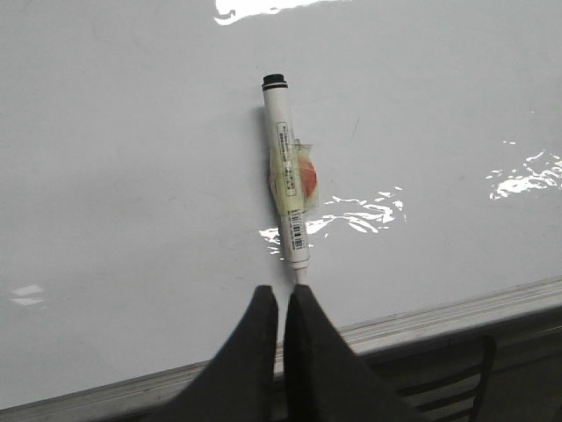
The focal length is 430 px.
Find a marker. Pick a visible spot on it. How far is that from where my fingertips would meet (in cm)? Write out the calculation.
Where the fingertips would meet: at (280, 316), depth ≈ 11.6 cm
Marker: at (285, 182), depth ≈ 25.6 cm
Forward = object depth - fingertip depth = 25.6 - 11.6 = 14.0 cm
Right of the fingertips ≈ 0.3 cm
Down from the fingertips ≈ -4.0 cm
Straight-line distance = √(forward² + right² + down²) = √(14.0² + 0.3² + (-4.0)²) = 14.6 cm
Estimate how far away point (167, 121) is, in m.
0.27
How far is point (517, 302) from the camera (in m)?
0.29
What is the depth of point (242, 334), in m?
0.09
